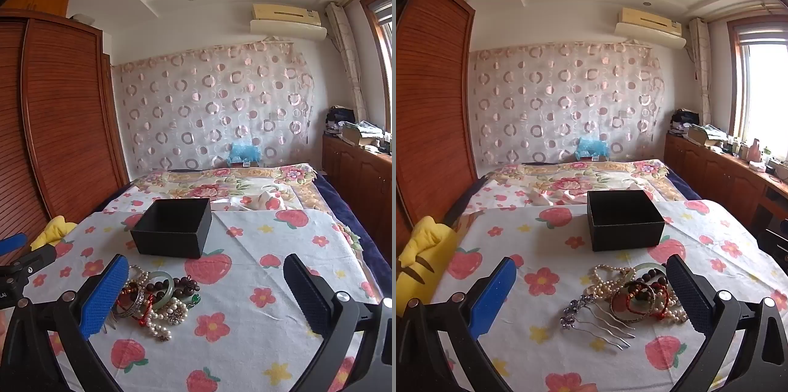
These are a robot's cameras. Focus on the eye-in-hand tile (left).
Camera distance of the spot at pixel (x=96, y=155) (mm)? 1176
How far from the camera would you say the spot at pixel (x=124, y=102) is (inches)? 81.7
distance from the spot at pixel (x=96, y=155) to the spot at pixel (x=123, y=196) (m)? 0.355
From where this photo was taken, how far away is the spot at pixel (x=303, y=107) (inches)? 66.9
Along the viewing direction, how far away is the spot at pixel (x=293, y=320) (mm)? 179
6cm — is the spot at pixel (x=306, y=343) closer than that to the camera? no
